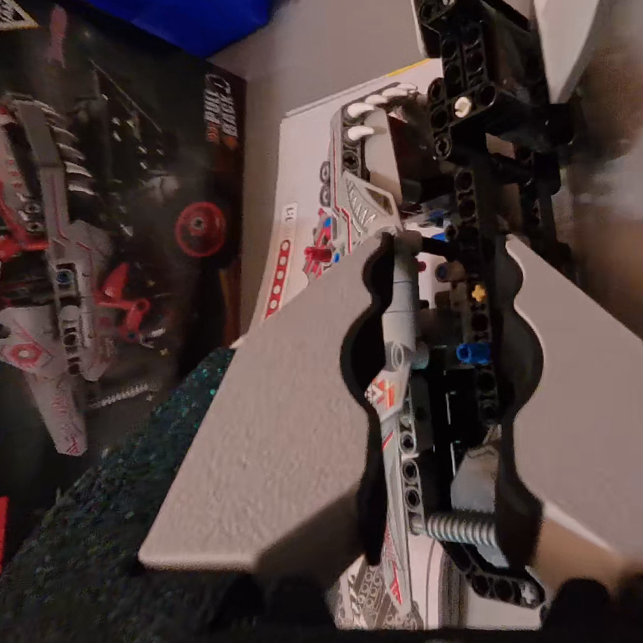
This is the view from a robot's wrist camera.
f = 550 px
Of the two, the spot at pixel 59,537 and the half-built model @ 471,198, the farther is the half-built model @ 471,198.
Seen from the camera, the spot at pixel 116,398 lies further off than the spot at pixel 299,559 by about 21.5 cm.
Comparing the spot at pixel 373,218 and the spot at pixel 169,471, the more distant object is the spot at pixel 373,218.
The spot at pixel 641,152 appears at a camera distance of 16.4 cm.
